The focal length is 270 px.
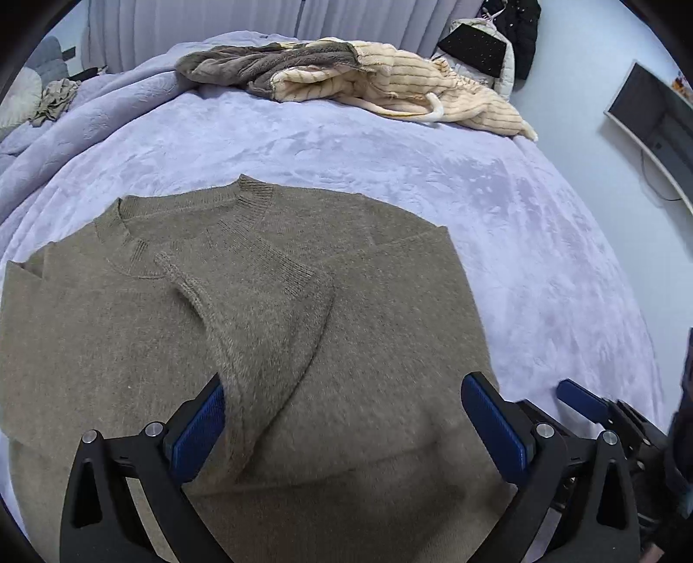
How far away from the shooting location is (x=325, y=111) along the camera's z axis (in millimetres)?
303

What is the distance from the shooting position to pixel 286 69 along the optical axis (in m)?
0.293

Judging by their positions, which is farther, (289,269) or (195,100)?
(195,100)

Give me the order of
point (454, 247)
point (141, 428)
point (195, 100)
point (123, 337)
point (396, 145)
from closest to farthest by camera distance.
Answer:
point (141, 428)
point (123, 337)
point (454, 247)
point (396, 145)
point (195, 100)

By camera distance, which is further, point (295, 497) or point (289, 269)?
point (289, 269)

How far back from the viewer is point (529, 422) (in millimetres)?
66

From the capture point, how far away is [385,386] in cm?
15.5

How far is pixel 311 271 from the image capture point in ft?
0.595

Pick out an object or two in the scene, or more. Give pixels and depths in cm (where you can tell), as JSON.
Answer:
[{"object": "bed", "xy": [519, 225], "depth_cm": 28.2}, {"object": "brown knitted sweater", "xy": [243, 329]}]

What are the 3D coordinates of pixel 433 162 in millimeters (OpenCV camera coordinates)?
(106, -166, 292)

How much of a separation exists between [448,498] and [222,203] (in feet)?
0.909

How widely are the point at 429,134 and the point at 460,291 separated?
10.96 inches

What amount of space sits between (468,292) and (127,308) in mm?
260

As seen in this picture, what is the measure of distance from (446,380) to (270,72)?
47.7cm

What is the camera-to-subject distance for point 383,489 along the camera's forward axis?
0.122 metres

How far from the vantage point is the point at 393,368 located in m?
0.162

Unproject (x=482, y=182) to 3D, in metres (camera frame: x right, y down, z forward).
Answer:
(0.183, -0.154, 0.308)

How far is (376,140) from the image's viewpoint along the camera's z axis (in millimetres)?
279
